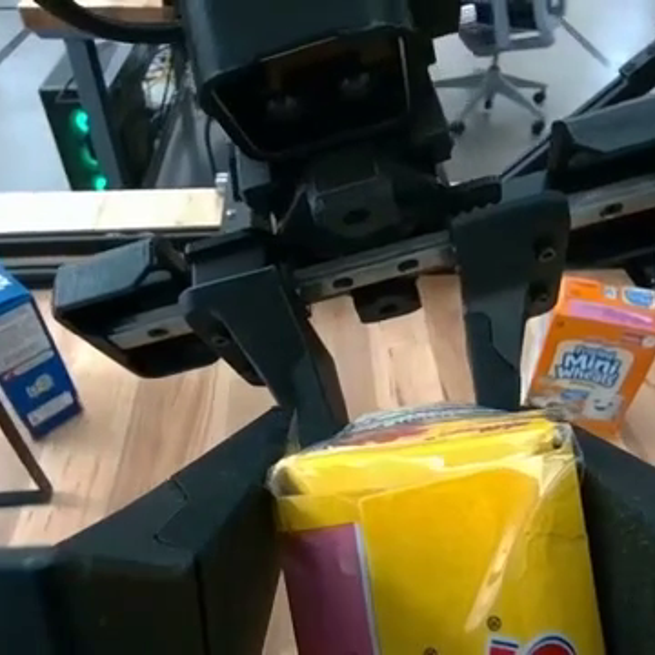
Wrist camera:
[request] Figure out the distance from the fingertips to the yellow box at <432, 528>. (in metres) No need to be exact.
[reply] 0.03 m.
